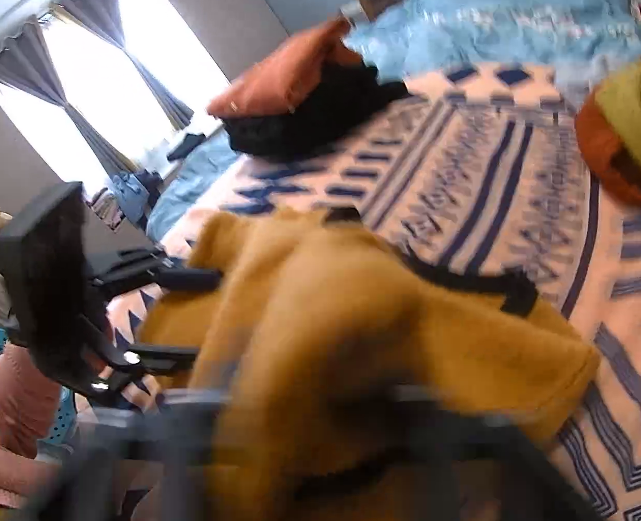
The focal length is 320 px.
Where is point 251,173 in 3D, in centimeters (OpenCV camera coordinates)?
(-11.9, -15.1, 53.0)

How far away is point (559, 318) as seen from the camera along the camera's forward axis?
0.470ft

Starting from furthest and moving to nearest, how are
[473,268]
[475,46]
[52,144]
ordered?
[52,144] → [475,46] → [473,268]

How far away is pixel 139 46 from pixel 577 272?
291.9cm

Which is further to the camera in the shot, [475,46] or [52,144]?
[52,144]

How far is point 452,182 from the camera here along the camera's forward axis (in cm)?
26.4

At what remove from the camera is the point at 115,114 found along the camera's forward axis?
6.390 ft

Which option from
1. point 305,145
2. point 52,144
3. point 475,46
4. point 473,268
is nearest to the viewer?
point 473,268

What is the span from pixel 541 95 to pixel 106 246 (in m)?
2.48

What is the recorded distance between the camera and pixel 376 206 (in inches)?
11.68

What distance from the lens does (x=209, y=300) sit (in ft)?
0.74

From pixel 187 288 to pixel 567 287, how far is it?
27.1cm

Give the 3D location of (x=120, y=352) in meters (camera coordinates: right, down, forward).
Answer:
(-0.120, 0.056, 0.159)

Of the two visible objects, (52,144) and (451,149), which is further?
(52,144)

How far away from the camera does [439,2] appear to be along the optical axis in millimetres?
1039

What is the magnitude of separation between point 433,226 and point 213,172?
3.206 ft

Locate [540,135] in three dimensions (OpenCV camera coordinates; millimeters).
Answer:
(219, -120, 241)

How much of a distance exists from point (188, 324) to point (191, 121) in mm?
2656

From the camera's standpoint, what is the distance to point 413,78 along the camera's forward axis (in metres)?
0.46

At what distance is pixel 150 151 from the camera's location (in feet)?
7.38

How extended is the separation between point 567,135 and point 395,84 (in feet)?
0.96

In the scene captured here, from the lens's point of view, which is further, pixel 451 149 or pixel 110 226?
pixel 110 226

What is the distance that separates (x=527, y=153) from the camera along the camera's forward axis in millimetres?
237
